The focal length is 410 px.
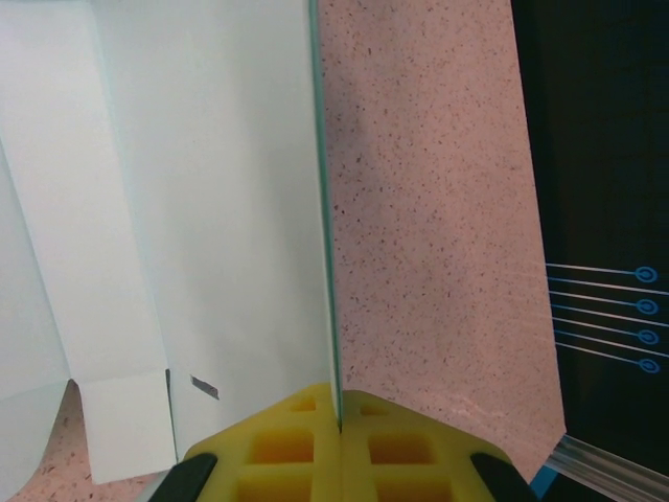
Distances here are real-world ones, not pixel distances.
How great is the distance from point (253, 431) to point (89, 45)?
161mm

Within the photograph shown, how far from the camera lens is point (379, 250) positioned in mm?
294

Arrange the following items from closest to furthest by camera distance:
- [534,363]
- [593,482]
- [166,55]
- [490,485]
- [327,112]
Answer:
[490,485] → [166,55] → [327,112] → [534,363] → [593,482]

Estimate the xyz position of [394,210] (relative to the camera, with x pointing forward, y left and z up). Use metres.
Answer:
(0.299, -0.043, 0.032)

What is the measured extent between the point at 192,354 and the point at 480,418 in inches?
12.77

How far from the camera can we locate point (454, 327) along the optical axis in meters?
0.357

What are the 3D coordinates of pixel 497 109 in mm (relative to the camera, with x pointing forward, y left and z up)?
(365, -144, 131)

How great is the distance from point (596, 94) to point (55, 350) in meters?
0.448

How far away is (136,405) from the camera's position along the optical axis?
0.596ft

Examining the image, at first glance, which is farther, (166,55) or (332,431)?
(166,55)

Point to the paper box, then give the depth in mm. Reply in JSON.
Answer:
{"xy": [209, 209], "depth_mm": 155}

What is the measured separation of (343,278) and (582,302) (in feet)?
1.108

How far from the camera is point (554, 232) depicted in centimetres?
45.5

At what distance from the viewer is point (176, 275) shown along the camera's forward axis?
170 millimetres

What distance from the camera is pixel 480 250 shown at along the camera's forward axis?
37.1 cm

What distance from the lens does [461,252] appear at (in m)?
0.353

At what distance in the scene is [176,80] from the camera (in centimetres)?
14.7

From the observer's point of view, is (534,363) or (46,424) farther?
(534,363)
